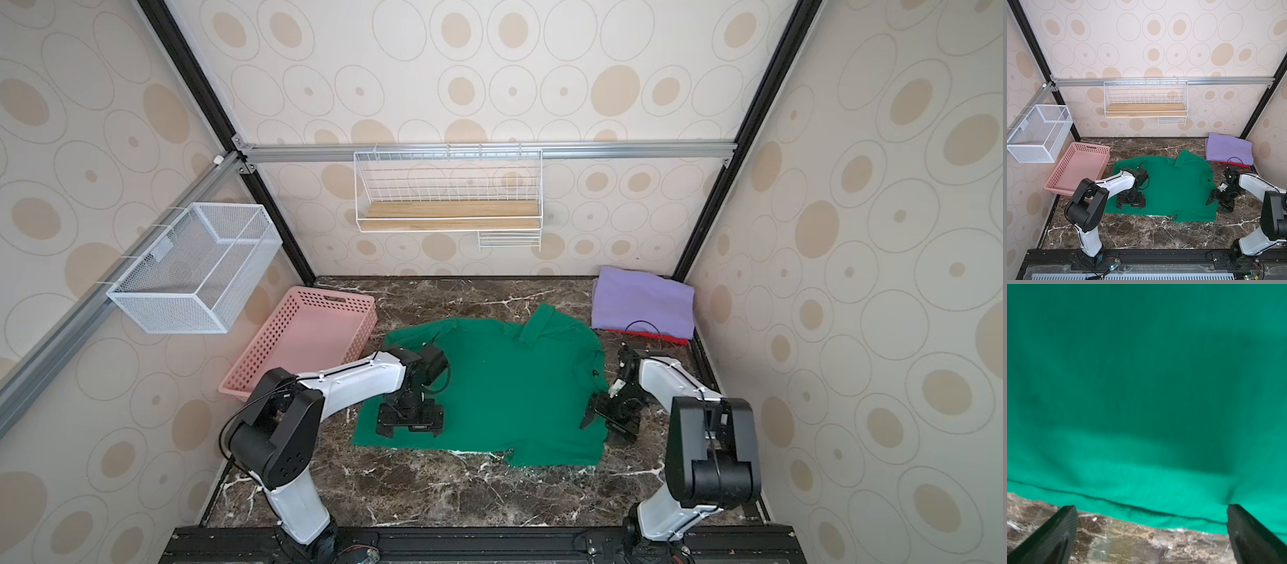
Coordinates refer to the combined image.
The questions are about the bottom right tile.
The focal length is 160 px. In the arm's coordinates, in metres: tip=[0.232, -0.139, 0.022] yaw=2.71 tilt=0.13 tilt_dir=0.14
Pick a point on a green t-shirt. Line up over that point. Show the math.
Green t-shirt: pixel (1146, 380)
Going straight down, the gripper lands at: (1152, 494)
Offset right in the image ≈ -0.003 m
Offset up in the image ≈ 0.073 m
Image right, in the arm's axes = (cos(yaw), sin(yaw)) = (cos(2.71), sin(2.71)) = (-0.908, 0.418)
Image up, in the arm's axes = (-sin(yaw), cos(yaw)) = (-0.418, -0.908)
Move = offset right × image right + offset up × image up = -0.003 × (-0.908, 0.418) + 0.073 × (-0.418, -0.908) = (-0.028, -0.068) m
New position = tip + move = (0.232, -0.139) + (-0.028, -0.068) = (0.204, -0.207) m
Length of the move = √((-0.028)² + (-0.068)²) = 0.074 m
Already lined up (within 0.02 m)? 0.074 ≥ 0.02, so no
